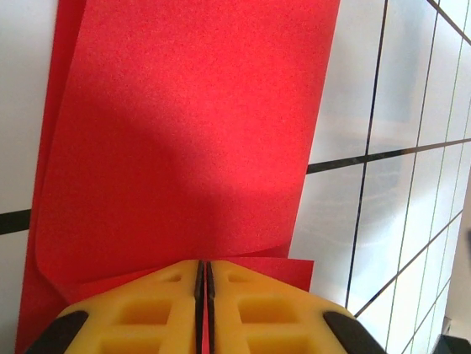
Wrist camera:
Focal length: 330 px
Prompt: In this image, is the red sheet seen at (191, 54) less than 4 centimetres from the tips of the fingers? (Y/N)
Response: N

